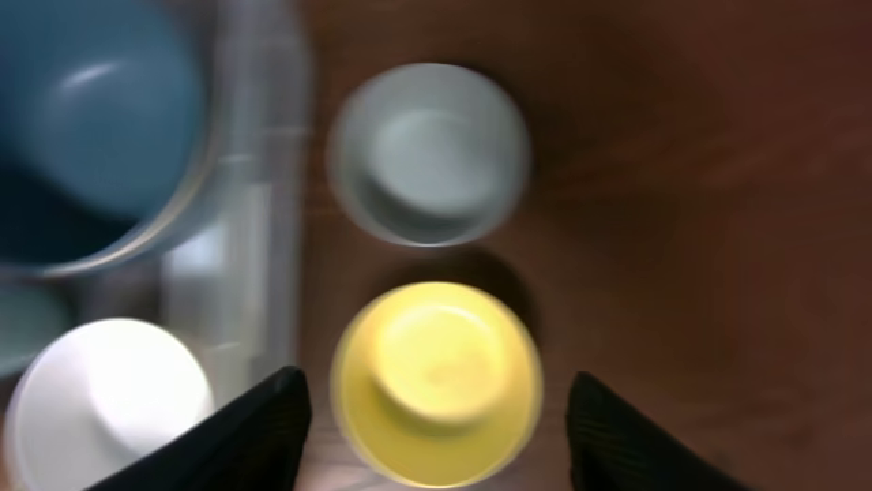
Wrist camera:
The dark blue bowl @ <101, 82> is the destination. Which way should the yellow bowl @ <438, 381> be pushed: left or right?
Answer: left
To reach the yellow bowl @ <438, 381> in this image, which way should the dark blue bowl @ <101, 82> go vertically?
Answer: down
